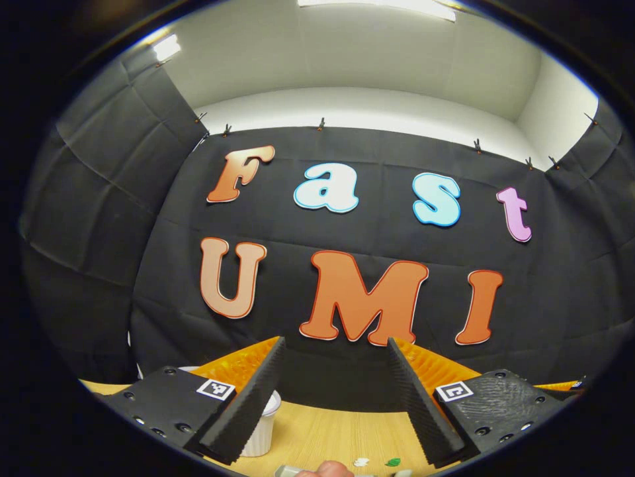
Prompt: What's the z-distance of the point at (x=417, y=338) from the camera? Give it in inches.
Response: 20.2

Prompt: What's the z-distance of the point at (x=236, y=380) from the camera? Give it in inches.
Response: 3.1

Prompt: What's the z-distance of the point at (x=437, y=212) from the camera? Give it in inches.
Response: 24.7

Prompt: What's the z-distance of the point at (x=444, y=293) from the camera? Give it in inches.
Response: 21.2

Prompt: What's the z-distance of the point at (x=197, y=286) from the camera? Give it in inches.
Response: 26.1

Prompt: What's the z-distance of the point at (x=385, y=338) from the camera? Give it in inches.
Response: 20.6

